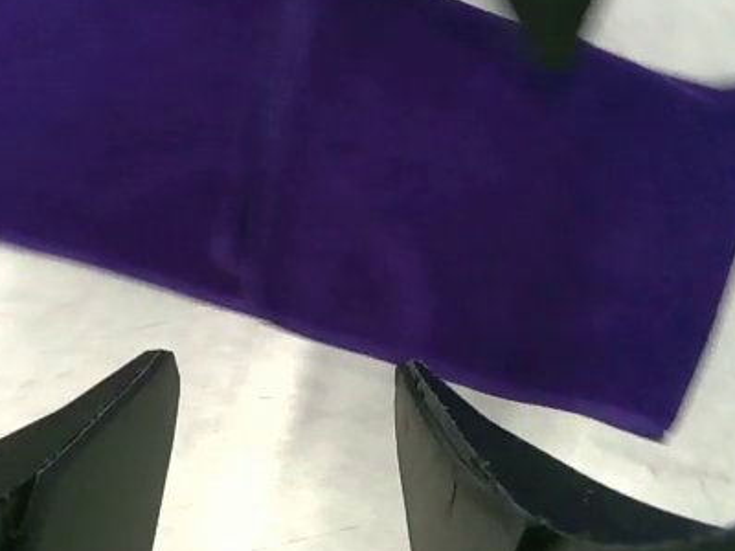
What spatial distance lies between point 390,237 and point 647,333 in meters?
0.110

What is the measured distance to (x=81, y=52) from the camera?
0.309 meters

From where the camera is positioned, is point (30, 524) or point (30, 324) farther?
point (30, 324)

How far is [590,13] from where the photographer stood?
0.666 feet

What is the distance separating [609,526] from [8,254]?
303mm

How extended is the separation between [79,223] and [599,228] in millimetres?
219

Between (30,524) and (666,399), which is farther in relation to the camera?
(666,399)

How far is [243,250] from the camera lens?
30.5cm

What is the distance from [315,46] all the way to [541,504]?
0.874ft

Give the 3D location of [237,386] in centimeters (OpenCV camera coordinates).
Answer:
(-5.6, 4.8, 30.5)

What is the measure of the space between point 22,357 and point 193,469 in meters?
0.091

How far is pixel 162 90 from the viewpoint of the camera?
0.308 meters

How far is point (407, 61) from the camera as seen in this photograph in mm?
311

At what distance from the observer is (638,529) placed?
2.70 inches

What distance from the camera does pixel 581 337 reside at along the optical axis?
0.300m

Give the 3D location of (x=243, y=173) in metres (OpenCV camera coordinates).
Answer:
(-0.053, -0.043, 0.306)

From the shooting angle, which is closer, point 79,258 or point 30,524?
point 30,524

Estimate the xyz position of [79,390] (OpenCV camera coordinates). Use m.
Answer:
(-0.126, 0.050, 0.305)

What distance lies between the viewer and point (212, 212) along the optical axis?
305 mm

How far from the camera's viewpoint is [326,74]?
1.016 feet

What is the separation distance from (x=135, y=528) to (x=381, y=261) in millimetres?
200
